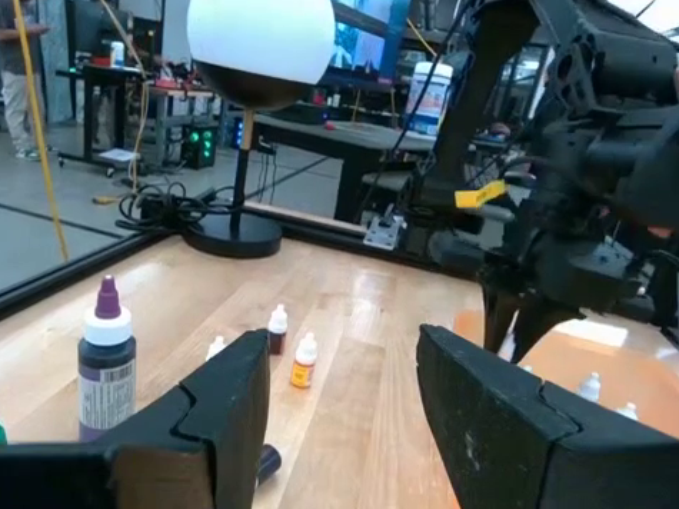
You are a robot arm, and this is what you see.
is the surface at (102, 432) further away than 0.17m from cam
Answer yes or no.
yes

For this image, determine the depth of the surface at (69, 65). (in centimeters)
392.5cm

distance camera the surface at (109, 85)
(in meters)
3.998m

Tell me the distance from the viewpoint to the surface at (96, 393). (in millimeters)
267mm

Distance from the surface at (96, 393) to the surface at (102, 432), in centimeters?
2.9cm

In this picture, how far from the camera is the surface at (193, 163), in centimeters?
469.4cm

